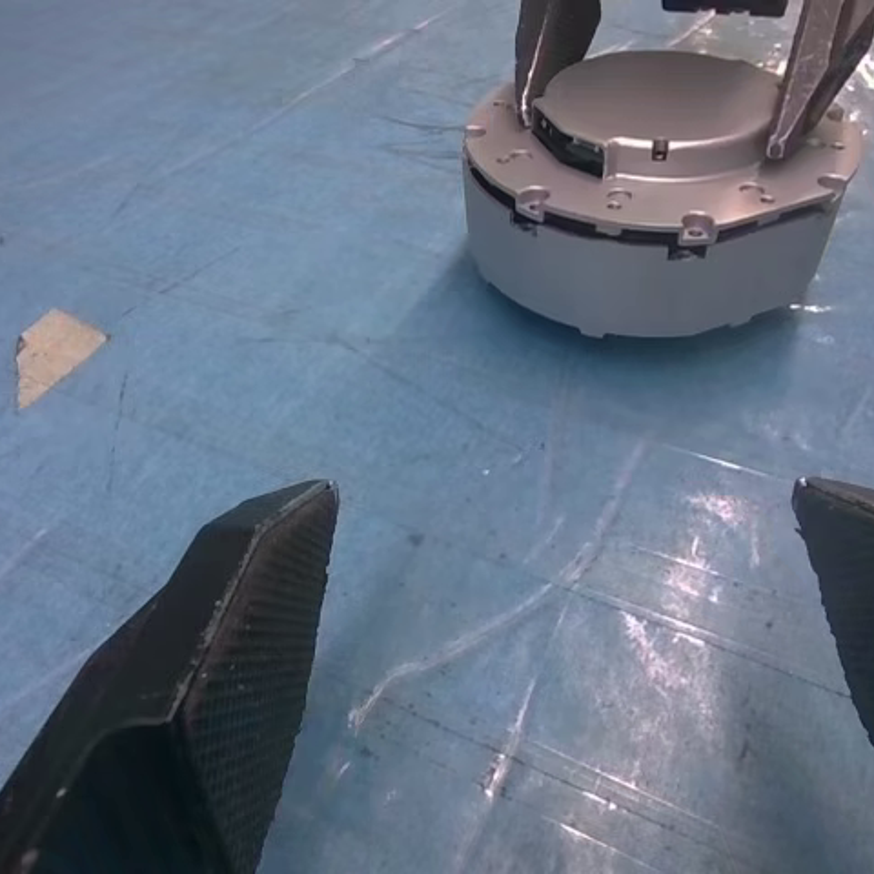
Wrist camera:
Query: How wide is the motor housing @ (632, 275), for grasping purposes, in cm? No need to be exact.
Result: Somewhere near 8 centimetres.
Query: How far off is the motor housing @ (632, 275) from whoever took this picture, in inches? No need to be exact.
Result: I'd estimate 6 inches.
